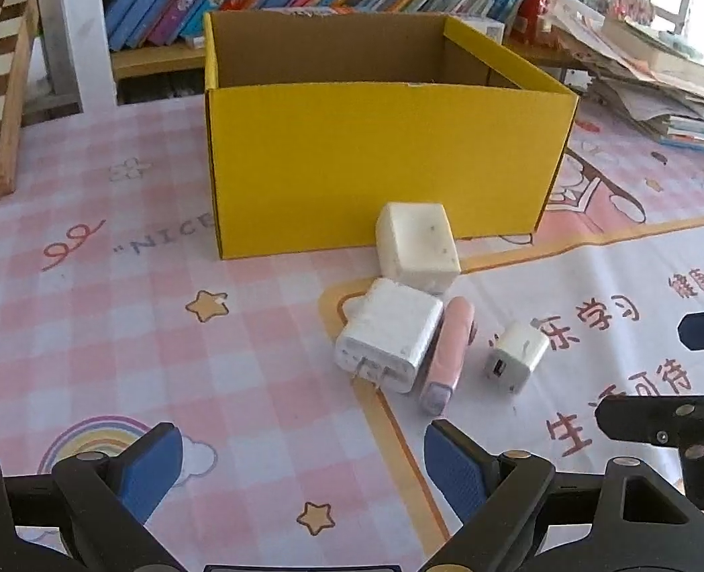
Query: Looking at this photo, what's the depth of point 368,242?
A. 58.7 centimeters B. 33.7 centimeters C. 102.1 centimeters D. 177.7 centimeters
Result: B
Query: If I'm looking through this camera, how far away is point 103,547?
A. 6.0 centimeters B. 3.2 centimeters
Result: A
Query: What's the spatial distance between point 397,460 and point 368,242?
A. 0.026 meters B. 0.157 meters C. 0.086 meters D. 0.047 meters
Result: B
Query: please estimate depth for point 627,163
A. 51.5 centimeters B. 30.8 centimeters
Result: A
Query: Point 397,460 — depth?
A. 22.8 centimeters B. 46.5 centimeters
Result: A
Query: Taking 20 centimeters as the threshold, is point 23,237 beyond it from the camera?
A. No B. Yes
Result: B
